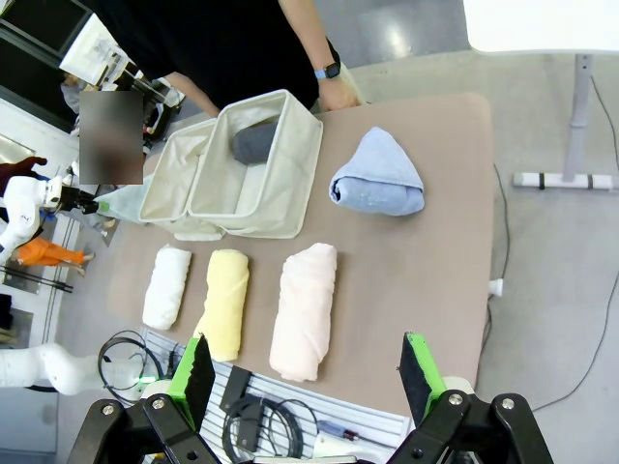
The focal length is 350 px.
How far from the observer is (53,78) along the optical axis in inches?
130.89

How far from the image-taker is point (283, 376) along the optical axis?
0.577m

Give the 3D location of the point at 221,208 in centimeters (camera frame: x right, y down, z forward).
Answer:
(-20.8, -7.1, 81.2)

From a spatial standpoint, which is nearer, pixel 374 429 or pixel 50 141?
pixel 374 429

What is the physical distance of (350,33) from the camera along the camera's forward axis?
88.39 inches

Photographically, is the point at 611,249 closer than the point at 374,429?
No

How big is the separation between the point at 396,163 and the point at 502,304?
39.16 inches

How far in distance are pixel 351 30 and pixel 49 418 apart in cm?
516.3

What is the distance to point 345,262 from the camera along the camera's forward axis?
64.3 centimetres

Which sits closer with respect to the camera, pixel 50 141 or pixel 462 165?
pixel 462 165

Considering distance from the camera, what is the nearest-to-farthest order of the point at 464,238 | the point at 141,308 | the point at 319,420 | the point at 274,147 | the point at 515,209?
1. the point at 464,238
2. the point at 274,147
3. the point at 319,420
4. the point at 141,308
5. the point at 515,209

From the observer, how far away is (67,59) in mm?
2478

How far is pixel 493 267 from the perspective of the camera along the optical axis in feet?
4.281

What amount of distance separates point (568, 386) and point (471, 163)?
1.068 meters

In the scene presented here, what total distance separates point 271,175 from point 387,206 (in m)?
0.220

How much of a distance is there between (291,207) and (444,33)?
185.2 centimetres

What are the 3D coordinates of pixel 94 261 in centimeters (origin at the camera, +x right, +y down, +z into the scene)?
(-236.7, 25.2, 335.5)

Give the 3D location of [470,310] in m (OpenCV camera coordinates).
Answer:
(0.247, 0.112, 0.498)

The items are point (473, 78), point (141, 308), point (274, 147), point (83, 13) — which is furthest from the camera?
point (83, 13)

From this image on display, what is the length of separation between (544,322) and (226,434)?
3.880 ft

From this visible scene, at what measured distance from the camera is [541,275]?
118.4cm

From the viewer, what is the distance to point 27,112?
3.239m

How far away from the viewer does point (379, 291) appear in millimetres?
590
